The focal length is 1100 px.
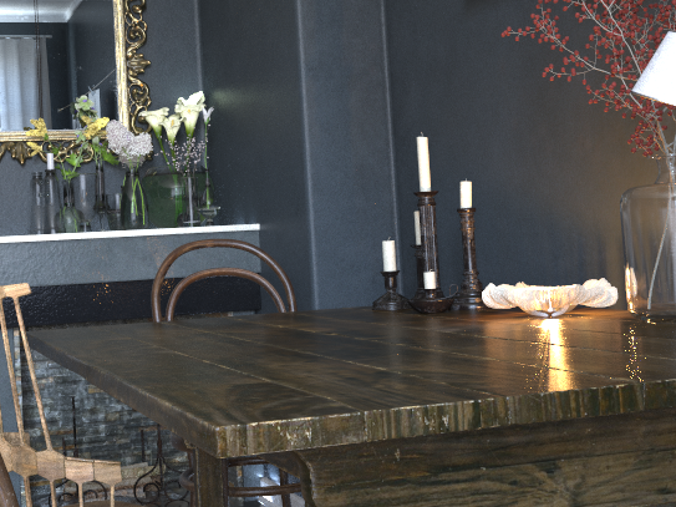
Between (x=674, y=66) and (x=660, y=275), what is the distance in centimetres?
53

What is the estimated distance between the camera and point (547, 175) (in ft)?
9.05

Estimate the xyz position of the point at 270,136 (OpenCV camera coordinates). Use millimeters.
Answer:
(-226, -395, 3710)

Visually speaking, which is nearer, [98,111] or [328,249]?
[328,249]

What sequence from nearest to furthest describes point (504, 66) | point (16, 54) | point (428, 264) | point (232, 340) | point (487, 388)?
point (487, 388)
point (232, 340)
point (428, 264)
point (504, 66)
point (16, 54)

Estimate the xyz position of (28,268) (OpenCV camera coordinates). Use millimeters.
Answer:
(-1022, 52, 3573)

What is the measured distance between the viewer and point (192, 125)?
4181 mm

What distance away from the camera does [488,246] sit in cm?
304

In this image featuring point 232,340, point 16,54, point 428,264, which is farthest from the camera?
point 16,54

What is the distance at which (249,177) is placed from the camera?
394 cm

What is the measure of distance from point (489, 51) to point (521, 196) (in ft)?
1.33

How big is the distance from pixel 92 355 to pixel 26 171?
2490 mm

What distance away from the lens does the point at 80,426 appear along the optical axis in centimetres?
419

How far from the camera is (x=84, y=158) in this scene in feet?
13.8

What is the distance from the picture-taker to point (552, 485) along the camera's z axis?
4.59 ft

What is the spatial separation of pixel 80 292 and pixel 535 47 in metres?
1.74

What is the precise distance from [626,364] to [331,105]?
217cm

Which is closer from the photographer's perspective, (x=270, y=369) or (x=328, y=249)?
(x=270, y=369)

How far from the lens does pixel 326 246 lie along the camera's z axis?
345cm

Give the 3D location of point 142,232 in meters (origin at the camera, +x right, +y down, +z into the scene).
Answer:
(-0.66, -0.07, 3.71)

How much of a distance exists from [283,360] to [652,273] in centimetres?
68

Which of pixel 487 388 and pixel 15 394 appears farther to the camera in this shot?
pixel 15 394

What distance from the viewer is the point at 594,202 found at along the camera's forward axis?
259 centimetres
